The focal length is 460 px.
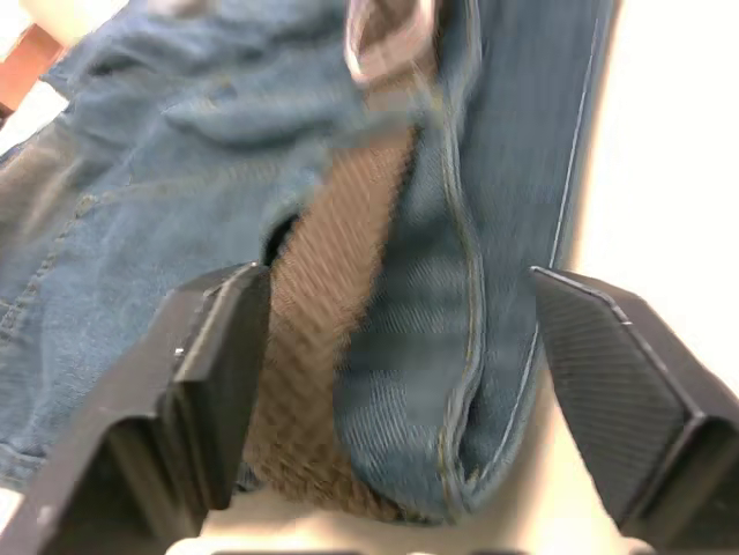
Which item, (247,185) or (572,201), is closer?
(572,201)

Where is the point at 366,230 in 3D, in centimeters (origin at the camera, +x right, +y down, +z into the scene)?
(0.0, -1.2, 12.8)

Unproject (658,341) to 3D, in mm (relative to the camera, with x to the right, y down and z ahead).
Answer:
(43, 10, 67)

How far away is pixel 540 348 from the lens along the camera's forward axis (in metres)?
0.11

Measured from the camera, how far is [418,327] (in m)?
0.12

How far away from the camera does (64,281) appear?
0.24 meters

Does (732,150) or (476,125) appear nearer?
(732,150)

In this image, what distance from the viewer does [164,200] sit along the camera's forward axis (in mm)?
240

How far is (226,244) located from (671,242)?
159 millimetres

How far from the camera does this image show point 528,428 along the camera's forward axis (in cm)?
10.5

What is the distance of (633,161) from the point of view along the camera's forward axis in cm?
13.2

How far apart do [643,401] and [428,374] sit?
5.2 cm

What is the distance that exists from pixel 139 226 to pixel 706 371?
24.6 cm

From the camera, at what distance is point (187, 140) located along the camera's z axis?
253 mm

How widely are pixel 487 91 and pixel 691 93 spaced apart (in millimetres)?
59

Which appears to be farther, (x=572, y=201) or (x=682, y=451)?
(x=572, y=201)

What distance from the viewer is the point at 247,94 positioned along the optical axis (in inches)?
9.30

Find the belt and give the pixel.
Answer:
[335, 313]
